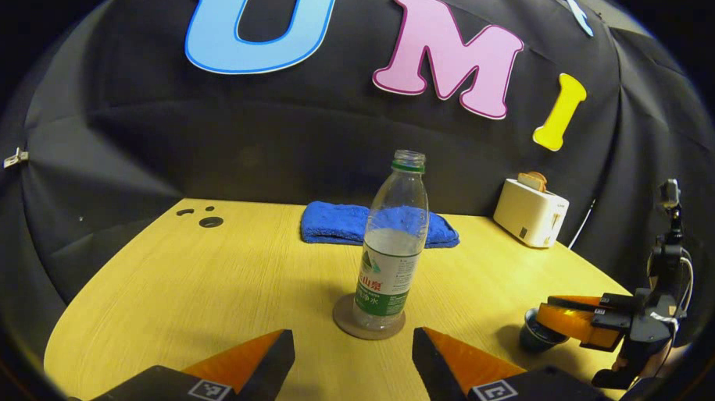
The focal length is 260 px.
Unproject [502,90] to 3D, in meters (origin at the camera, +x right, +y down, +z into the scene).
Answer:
(0.360, -0.320, 0.494)

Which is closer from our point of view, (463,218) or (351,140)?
(351,140)

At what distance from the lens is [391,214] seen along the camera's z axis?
0.708 ft

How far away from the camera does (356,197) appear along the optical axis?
59.5cm

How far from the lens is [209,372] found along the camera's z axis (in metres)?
0.07

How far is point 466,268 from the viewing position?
426 mm

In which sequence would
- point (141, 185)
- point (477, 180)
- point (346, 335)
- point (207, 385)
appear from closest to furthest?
point (207, 385), point (346, 335), point (141, 185), point (477, 180)

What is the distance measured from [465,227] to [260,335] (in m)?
0.58

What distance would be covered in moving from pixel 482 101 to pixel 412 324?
0.56 meters

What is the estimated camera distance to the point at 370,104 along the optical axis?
476 mm

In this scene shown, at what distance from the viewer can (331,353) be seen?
214 mm

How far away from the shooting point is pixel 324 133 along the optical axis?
0.49 meters

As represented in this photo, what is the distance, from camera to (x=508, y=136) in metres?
0.58

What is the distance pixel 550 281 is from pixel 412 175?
479 mm

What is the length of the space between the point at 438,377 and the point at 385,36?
561mm

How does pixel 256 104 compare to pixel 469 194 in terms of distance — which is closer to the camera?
pixel 256 104

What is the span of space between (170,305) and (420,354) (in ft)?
0.95

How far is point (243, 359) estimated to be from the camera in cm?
9.0

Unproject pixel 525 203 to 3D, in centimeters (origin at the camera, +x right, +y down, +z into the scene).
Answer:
(48.2, -0.2, 60.4)

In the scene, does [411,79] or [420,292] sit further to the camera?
[411,79]

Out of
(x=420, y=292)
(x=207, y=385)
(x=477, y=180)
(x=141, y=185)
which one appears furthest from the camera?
(x=477, y=180)

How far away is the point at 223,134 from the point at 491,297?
60.7 cm

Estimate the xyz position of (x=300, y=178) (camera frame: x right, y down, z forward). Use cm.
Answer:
(-12.6, -5.7, 54.3)
